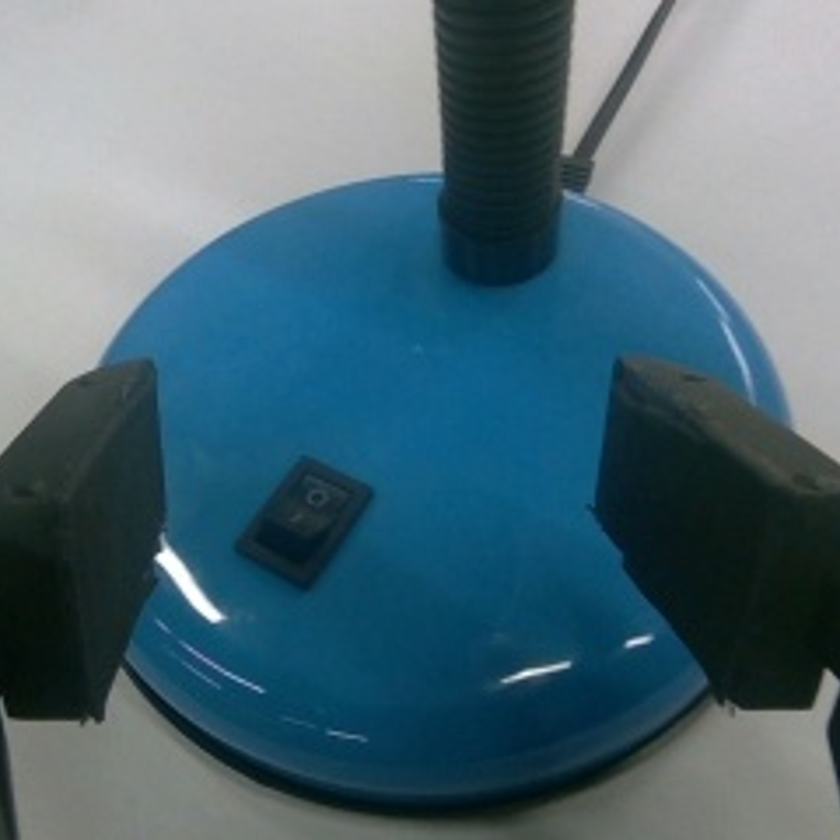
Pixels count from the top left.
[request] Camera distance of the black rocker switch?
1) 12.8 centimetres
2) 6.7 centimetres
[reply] 1)
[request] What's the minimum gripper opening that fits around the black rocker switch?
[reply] 1.5 centimetres.
